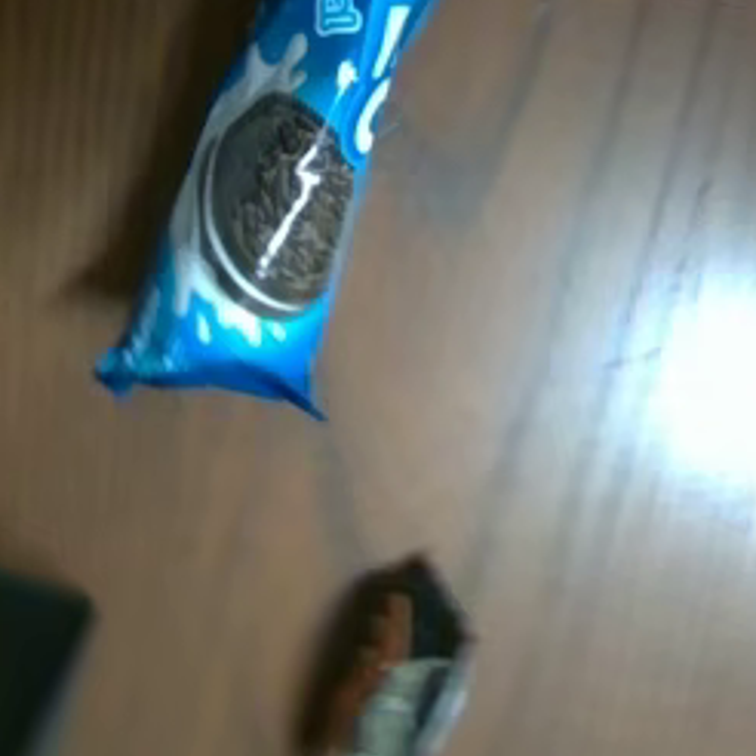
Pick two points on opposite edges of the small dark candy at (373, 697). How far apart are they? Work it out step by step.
Actual span ≈ 4.1 cm
Opposite edges: (317, 672), (446, 729)
Span in the image = √((446 − 317)² + (729 − 672)²) = 141 px
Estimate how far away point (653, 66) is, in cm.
24.4
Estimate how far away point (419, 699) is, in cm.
26.2
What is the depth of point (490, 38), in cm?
24.3
